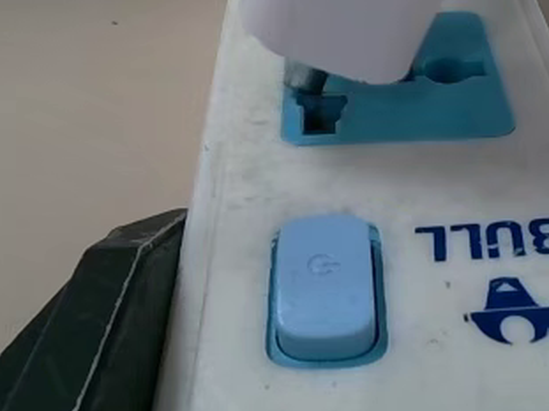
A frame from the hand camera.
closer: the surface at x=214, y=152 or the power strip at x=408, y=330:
the power strip at x=408, y=330
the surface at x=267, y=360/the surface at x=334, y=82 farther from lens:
the surface at x=334, y=82
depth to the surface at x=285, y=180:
88 mm
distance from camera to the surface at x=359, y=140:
90 mm
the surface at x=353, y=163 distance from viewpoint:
88 mm
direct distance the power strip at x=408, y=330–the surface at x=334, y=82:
40 mm
